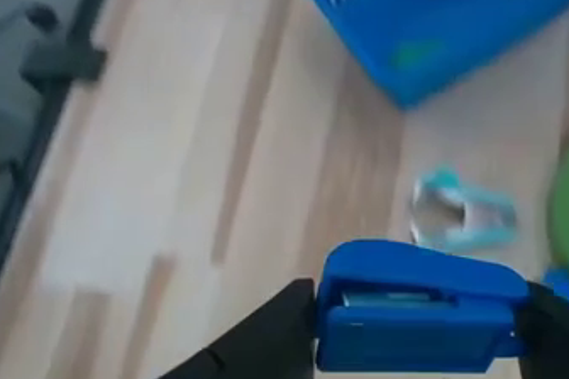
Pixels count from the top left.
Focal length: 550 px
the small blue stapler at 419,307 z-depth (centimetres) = 9.7
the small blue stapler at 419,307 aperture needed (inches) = 0.9
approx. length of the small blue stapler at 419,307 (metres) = 0.036
